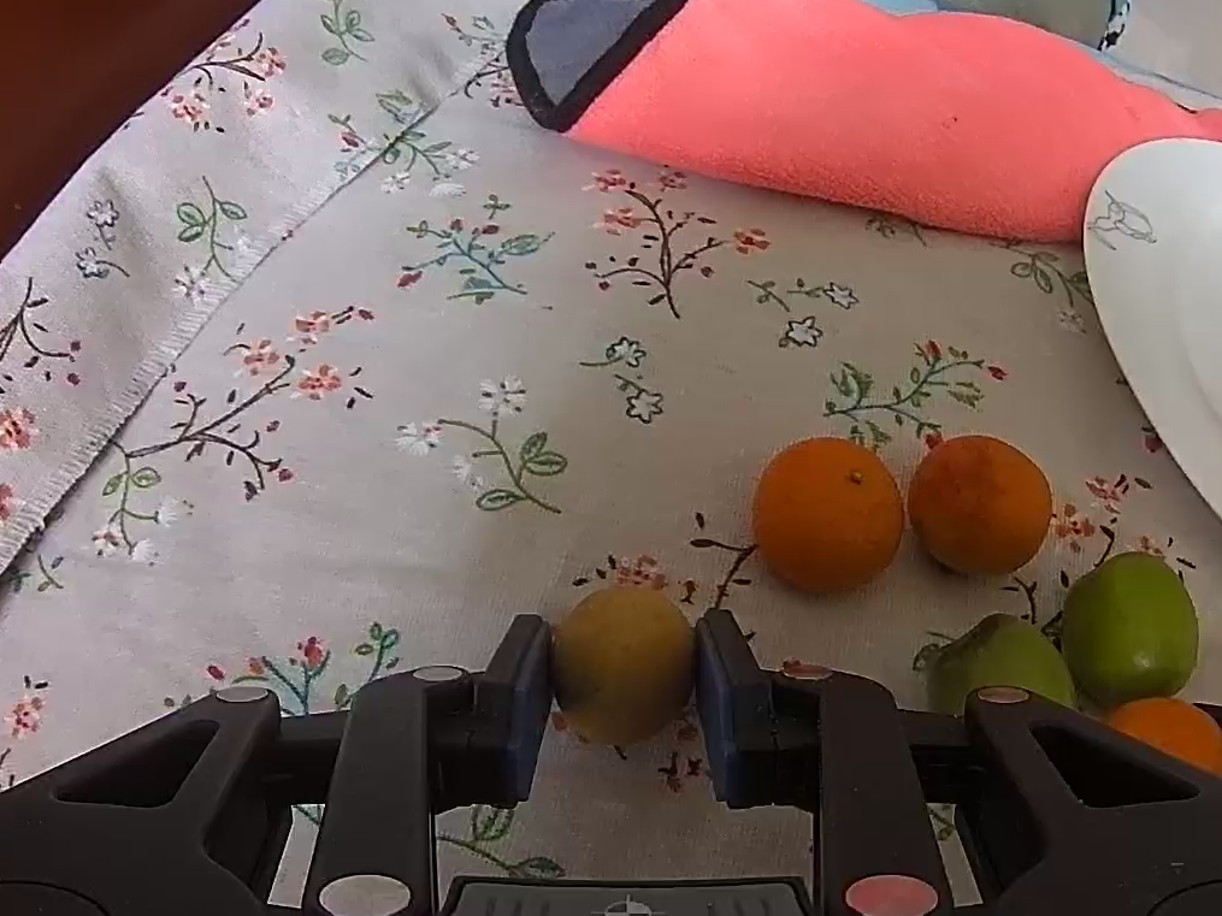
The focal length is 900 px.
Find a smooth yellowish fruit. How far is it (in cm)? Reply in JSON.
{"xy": [624, 665], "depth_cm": 13.7}
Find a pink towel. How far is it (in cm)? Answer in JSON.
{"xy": [856, 107], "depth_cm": 25.3}
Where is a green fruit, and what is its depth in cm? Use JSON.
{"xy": [996, 659], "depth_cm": 15.3}
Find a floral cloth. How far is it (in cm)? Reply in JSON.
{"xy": [294, 360], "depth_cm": 21.5}
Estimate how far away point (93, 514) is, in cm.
18.8
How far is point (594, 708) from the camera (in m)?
0.139
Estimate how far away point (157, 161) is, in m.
0.218
